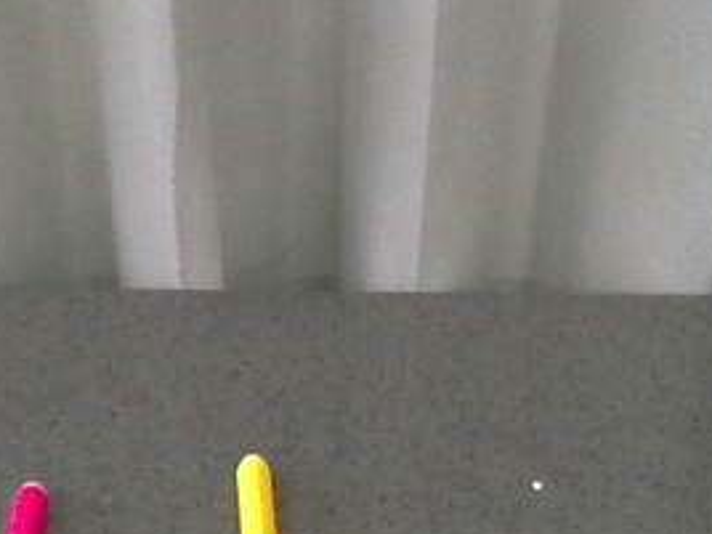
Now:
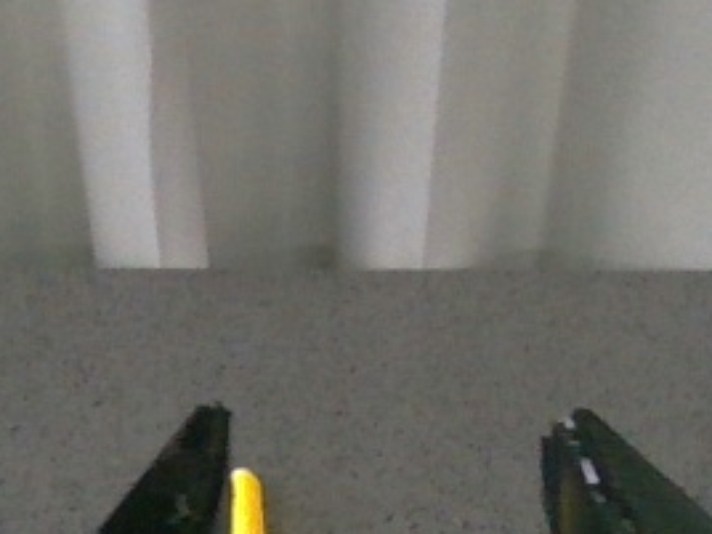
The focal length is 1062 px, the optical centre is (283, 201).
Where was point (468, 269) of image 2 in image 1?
[458, 291]
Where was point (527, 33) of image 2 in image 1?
[508, 78]
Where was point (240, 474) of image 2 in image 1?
[250, 459]
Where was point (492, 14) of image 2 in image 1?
[477, 62]
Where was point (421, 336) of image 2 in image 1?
[414, 347]
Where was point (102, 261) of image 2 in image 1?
[128, 282]
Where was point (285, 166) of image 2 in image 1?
[293, 196]
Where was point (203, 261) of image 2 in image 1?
[218, 283]
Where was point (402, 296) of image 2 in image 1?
[398, 313]
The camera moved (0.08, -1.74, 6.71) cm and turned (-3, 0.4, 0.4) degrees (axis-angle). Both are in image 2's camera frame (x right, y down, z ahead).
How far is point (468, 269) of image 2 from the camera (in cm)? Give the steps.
Same point in image 1: (458, 291)
Lens distortion: small
Without the rotation = (458, 291) rotated by (3, -0.4, -0.4) degrees = (450, 234)
Shift in y = 234 - 269 = -35 px
Pixels from centre = 234 - 201 = 33 px
Depth = (focal length * move down - pixels from centre * move ahead) / shift = (1062 * (-1.74) - 33 * 6.71) / (-35) = (-1847.88 - 221.43) / (-35) = -2069.31 / (-35) = 59.1 cm
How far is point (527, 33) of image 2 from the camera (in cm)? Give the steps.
Same point in image 1: (508, 78)
Lens distortion: small
Without the rotation = (508, 78) rotated by (3, -0.4, -0.4) degrees = (501, 20)
Shift in x = 501 - 527 = -26 px
Pixels from centre = 501 - 283 = 218 px
Depth = (focal length * move right - pixels from centre * move ahead) / shift = (1062 * 0.08 - 218 * 6.71) / (-26) = (84.96 - 1462.78) / (-26) = -1377.82 / (-26) = 53.0 cm
